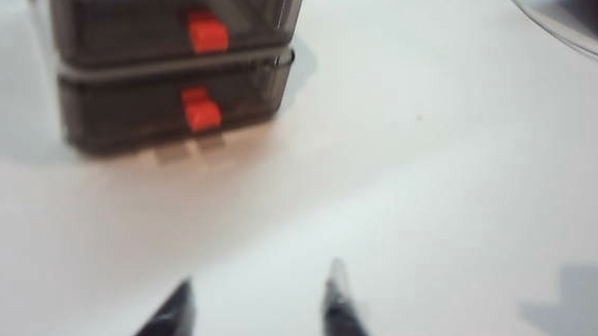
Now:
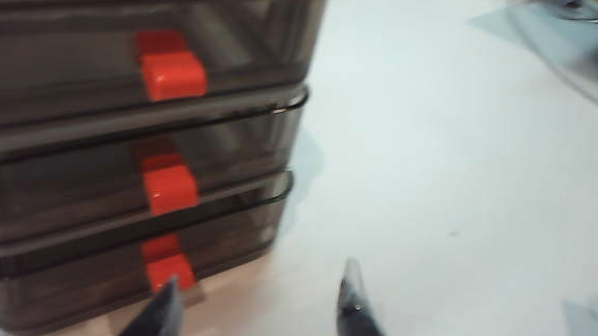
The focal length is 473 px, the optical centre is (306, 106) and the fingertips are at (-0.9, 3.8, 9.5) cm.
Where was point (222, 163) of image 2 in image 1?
[241, 34]
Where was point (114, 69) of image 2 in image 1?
out of view
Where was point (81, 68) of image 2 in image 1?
out of view
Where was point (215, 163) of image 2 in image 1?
[237, 33]
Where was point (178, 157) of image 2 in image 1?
[213, 16]
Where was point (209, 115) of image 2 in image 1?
out of view
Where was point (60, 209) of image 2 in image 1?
[126, 46]
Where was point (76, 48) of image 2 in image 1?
out of view
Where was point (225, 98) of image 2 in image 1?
out of view
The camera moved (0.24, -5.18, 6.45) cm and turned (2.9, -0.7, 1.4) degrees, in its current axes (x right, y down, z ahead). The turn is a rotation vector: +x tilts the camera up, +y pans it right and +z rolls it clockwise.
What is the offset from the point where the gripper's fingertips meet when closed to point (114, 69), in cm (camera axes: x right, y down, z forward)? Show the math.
Match in image 1: out of view, so can't triangulate
Estimated depth ≈ 14.7 cm
Right of the camera = (x - centre x) * depth / focal length = (114 - 306) * 14.7 / 473 = -6.0 cm
Down from the camera = (y - centre y) * depth / focal length = (69 - 106) * 14.7 / 473 = -1.1 cm
From the fingertips = (right, down, depth) - fingertips = (-6.0, -1.1, 14.7) - (-0.9, 3.8, 9.5) = (-5.1, -4.9, 5.2) cm
Is that point where the fingertips would close? no
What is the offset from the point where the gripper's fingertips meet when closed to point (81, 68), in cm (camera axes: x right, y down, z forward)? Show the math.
Match in image 1: out of view, so can't triangulate
Estimated depth ≈ 14.2 cm
Right of the camera = (x - centre x) * depth / focal length = (81 - 306) * 14.2 / 473 = -6.8 cm
Down from the camera = (y - centre y) * depth / focal length = (68 - 106) * 14.2 / 473 = -1.1 cm
From the fingertips = (right, down, depth) - fingertips = (-6.8, -1.1, 14.2) - (-0.9, 3.8, 9.5) = (-5.9, -4.9, 4.7) cm
Is that point where the fingertips would close? no
